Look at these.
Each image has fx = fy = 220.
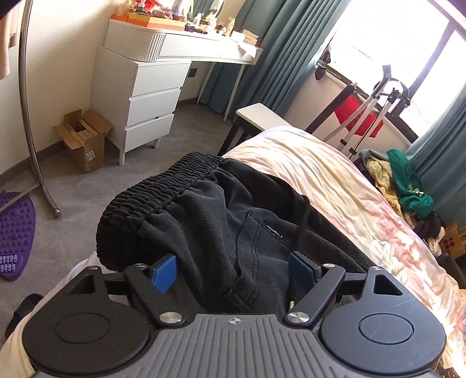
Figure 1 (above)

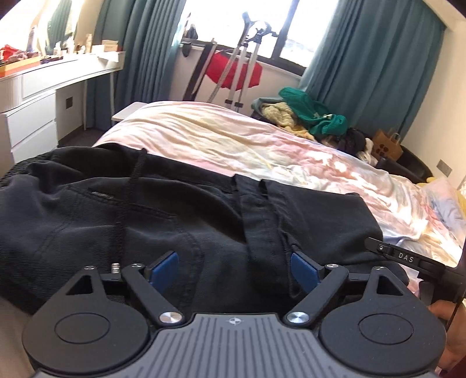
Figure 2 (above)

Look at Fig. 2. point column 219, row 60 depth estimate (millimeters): 1171
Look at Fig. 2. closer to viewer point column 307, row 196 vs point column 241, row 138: point column 307, row 196
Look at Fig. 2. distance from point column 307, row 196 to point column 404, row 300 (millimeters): 305
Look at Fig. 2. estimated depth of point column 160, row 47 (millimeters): 1324
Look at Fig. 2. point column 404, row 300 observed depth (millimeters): 56
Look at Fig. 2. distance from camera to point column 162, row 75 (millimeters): 1464
